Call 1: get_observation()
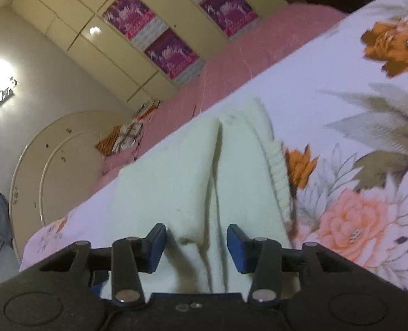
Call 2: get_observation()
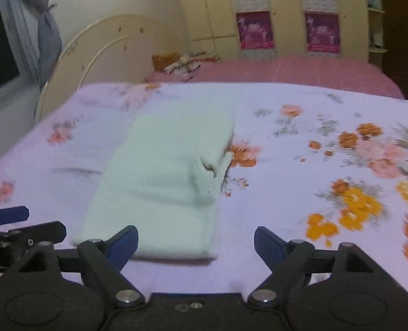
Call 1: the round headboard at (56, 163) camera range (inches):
54.9
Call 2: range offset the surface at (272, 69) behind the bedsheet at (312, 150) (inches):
45.8
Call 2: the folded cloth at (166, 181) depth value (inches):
12.6
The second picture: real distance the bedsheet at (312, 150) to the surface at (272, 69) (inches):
54.2
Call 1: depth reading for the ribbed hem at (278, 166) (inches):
6.1
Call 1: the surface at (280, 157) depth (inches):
6.3
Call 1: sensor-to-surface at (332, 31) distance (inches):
10.0
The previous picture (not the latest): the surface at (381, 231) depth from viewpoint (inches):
4.0
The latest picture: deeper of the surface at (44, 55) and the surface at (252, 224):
surface at (44, 55)
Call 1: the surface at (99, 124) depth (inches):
75.7
